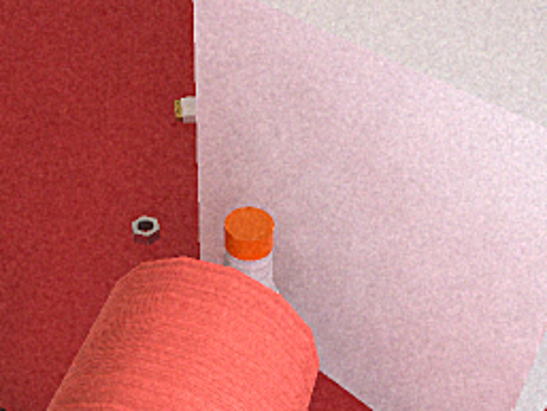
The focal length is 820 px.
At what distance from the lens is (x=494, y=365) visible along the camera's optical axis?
55.8 centimetres

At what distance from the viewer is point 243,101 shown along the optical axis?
594mm

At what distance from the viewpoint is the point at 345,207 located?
1.896 ft

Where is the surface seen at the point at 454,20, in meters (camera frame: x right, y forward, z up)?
(0.109, 0.519, 0.114)

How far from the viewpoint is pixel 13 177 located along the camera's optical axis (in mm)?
870

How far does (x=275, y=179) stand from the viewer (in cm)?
61.6

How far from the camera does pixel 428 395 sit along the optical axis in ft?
2.041

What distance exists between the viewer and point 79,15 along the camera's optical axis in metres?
1.131

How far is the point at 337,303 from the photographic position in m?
0.642

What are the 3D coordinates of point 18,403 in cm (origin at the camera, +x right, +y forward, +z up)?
(-21.1, 66.4, -16.5)

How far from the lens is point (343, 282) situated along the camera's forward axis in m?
0.623
